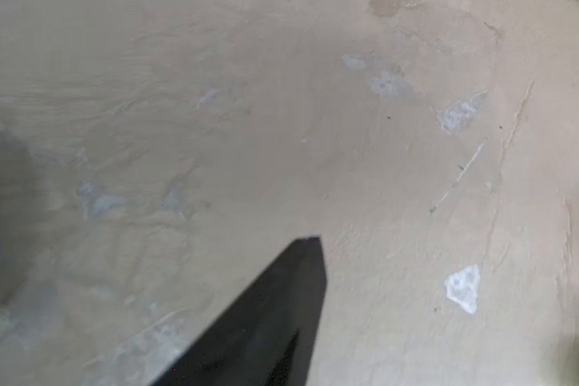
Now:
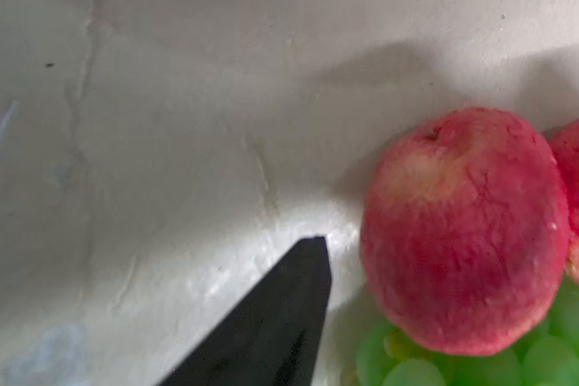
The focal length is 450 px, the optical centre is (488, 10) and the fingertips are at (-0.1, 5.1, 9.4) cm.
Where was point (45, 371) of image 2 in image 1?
[462, 289]
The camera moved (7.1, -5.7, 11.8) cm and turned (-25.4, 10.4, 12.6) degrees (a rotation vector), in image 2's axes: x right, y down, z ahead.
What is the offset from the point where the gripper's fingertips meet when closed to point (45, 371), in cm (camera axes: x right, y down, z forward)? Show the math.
In image 1: (462, 289)
Lens distortion: small
With the camera's turn undone = (462, 289) rotated by (25.4, -10.4, -12.6) degrees = (422, 71)
Disparity in x = 422 - 45 = 377 px
Pixels from centre = 422 - 488 = -66 px
Depth = (focal length * move right - pixels from centre * move ahead) / disparity = (450 * 7.1 - (-66) * 11.8) / 377 = (3195 - (-778.8)) / 377 = 3973.8 / 377 = 10.5 cm
Right of the camera ~ -10.3 cm
Down from the camera ~ 7.9 cm
Offset = (right, down, depth) - fingertips = (-10.3, 7.9, 10.5) - (-0.1, 5.1, 9.4) = (-10.2, 2.8, 1.1) cm
Would closing now pinch that exact spot? no
